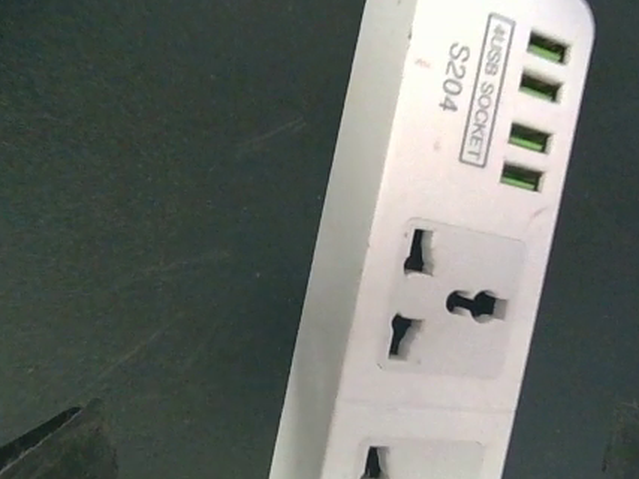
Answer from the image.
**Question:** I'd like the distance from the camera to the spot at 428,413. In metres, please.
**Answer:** 0.14 metres.

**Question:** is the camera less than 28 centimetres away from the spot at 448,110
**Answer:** Yes.

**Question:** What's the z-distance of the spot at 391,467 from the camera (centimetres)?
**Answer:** 13 centimetres.

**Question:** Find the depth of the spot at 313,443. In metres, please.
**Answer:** 0.13 metres.

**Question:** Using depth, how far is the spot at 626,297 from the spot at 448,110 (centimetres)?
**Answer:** 11 centimetres.

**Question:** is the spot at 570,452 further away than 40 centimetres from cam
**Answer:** No.

